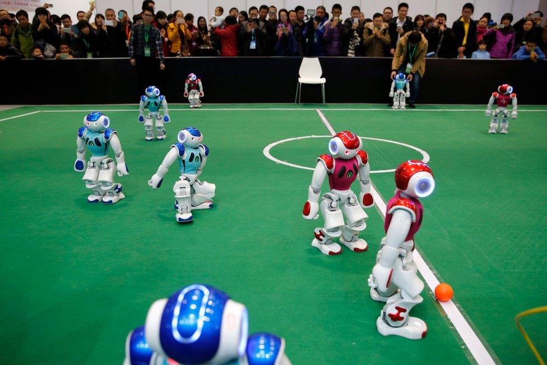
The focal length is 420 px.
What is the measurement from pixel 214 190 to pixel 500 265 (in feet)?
10.7

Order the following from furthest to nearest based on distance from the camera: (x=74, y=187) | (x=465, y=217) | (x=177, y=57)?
(x=177, y=57)
(x=74, y=187)
(x=465, y=217)

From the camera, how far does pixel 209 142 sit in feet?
27.5

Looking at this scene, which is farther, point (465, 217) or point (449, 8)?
point (449, 8)

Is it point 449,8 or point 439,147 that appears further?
point 449,8

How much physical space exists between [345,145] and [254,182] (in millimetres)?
2590

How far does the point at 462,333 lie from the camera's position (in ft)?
10.0

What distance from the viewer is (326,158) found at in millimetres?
3844

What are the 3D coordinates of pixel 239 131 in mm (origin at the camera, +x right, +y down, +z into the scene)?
(-746, -1116, 9320)

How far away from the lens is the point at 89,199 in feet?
17.8

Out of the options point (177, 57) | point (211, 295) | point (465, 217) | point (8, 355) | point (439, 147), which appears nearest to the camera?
point (211, 295)

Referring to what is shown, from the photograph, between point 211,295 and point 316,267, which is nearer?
point 211,295

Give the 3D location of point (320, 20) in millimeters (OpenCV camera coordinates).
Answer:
(1469, -5075, 13297)

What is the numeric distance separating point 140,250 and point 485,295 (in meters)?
3.17

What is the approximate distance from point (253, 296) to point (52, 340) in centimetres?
148

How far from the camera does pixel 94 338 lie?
9.84 ft

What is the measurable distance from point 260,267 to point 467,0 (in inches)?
713

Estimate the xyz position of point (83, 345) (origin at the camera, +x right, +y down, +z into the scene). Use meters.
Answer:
(-1.31, 1.13, 2.93)

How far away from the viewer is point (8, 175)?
6434 millimetres

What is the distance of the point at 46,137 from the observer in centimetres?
884

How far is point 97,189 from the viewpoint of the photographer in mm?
5445

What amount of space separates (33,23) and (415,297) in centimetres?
1366

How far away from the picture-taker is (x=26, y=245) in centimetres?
428
